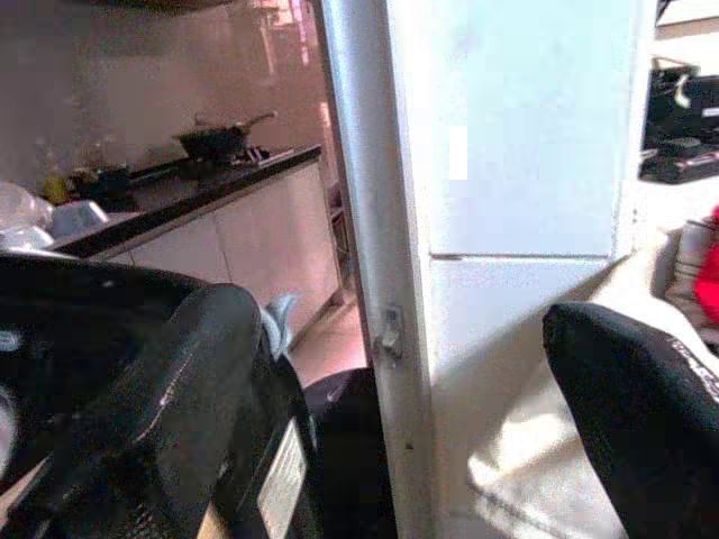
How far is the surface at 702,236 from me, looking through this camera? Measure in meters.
Somewhere near 0.278 meters.

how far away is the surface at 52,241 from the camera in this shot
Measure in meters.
Close to 0.875 meters.

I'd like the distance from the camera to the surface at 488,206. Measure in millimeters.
Estimated at 314 millimeters.

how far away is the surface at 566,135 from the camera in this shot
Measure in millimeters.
Estimated at 280 millimeters.

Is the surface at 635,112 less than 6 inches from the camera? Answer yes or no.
no

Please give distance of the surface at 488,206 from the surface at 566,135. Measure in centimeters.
Close to 6.6 centimeters.

